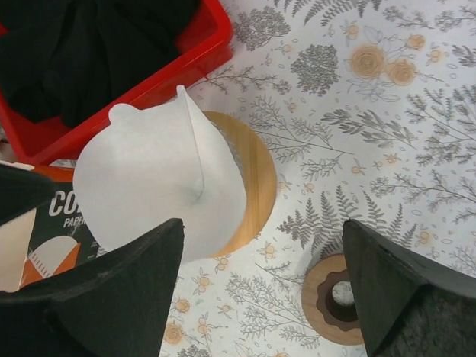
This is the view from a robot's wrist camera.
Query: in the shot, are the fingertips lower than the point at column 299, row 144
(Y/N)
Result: Y.
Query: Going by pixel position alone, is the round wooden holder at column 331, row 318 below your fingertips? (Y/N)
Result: Y.
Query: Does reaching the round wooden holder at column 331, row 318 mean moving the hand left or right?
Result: Confirmed: right.
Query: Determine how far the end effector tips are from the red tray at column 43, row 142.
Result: Roughly 15.2 inches.
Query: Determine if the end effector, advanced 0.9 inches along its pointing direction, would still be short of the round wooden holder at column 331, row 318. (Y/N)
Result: Y.
